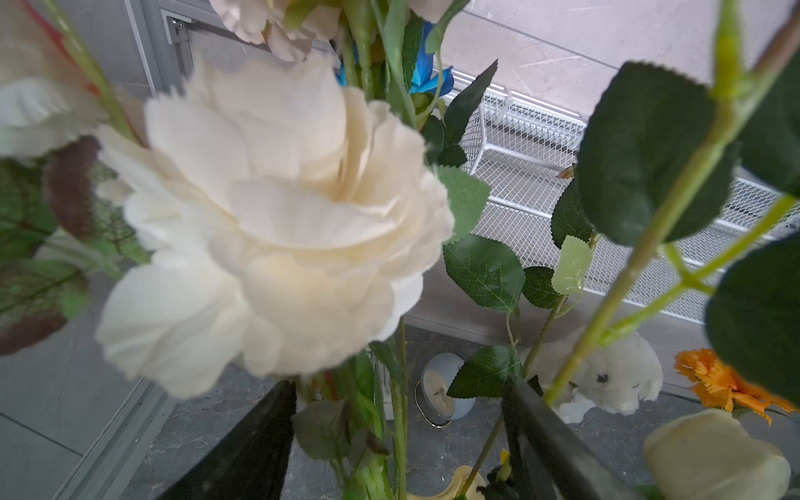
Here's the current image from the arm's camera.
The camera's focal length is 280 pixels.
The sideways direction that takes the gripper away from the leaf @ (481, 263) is left.
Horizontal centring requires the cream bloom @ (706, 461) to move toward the left.
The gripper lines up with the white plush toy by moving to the right.
